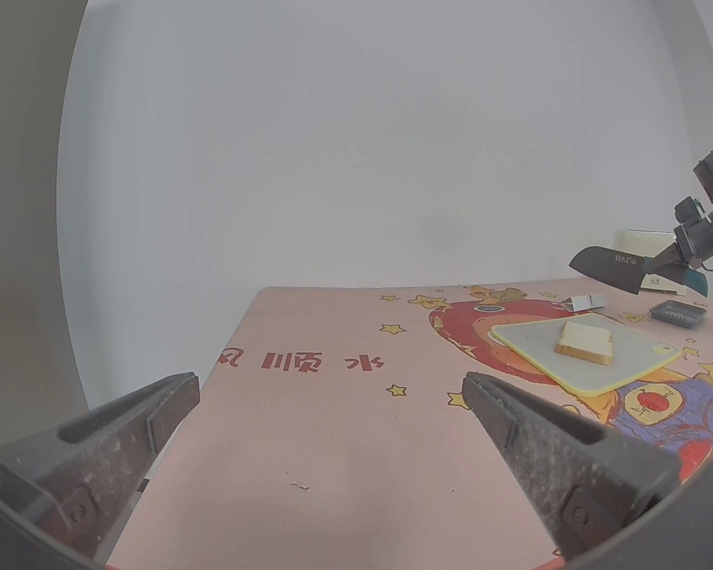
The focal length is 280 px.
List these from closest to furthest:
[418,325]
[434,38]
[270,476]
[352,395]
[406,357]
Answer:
1. [270,476]
2. [352,395]
3. [406,357]
4. [418,325]
5. [434,38]

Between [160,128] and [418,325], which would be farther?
[160,128]

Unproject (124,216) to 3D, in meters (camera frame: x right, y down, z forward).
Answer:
(-0.536, -0.144, 0.510)

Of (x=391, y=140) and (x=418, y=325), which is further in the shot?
(x=391, y=140)

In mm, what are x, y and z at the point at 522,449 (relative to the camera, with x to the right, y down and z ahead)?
(49, 49, 72)

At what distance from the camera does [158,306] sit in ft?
1.890

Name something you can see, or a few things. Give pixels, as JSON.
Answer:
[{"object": "bread slice", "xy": [587, 340]}, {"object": "grey plate", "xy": [680, 313]}]

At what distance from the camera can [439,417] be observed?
237 millimetres

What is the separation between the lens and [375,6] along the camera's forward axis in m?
0.498

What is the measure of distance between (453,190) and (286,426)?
619 mm

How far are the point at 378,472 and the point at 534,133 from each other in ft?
2.838

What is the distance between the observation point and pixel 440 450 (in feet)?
0.655

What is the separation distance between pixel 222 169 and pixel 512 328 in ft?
2.074

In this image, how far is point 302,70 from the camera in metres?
0.514

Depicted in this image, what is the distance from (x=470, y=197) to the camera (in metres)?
0.658

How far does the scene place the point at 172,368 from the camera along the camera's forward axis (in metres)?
0.613

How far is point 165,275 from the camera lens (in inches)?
22.19

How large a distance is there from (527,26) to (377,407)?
1.065 metres
